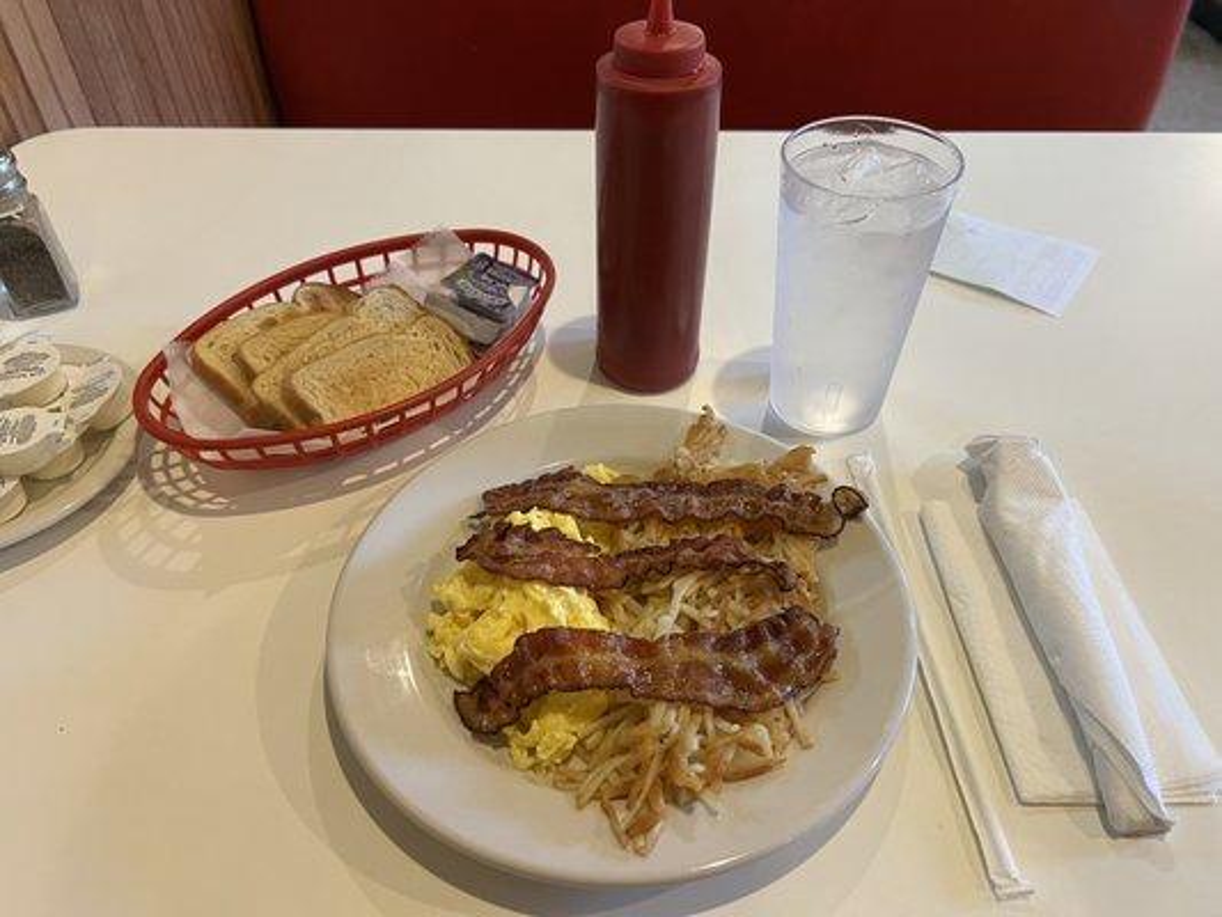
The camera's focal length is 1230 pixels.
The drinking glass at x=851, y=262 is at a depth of sixty centimetres.
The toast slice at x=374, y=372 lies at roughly sixty-five centimetres from the camera.
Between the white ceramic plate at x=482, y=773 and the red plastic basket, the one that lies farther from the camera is the red plastic basket.
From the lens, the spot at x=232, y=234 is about eighty centimetres away.
